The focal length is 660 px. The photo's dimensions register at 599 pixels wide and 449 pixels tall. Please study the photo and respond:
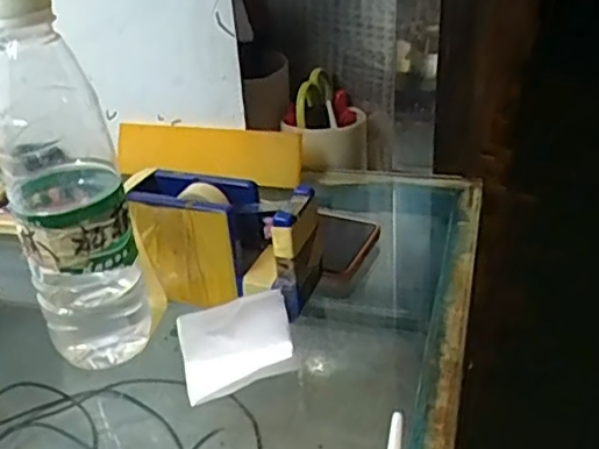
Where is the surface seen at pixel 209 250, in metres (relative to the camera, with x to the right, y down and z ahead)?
(-0.058, 0.017, 0.426)

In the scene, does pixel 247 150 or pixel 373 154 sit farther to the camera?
pixel 373 154

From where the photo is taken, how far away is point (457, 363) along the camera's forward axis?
15.79 inches

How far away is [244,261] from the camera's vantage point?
0.448 metres

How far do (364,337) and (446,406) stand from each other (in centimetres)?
30.6

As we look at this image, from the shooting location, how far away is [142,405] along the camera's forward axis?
2.014 ft

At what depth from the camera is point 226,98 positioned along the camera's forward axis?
0.606 metres

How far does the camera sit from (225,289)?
1.438 feet

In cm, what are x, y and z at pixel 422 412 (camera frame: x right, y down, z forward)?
(6.7, 10.3, 36.9)

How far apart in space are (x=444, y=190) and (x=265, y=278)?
0.226 m

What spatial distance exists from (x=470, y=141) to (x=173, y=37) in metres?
0.810

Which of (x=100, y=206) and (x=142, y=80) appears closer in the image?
(x=100, y=206)

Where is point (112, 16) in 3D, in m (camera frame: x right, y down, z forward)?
(-0.169, -0.187, 0.585)

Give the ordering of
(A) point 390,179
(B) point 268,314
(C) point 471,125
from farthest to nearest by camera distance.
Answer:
(C) point 471,125
(A) point 390,179
(B) point 268,314

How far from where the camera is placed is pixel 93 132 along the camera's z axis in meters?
0.381

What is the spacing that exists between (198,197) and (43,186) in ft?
0.314

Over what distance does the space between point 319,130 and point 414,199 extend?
111 millimetres

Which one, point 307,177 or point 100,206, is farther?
point 307,177

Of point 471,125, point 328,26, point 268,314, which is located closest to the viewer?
point 268,314

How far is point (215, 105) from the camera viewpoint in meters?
0.612

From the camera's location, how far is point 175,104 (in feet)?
2.058

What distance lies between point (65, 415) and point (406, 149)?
0.425 m

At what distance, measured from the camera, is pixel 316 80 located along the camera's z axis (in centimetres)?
65.3
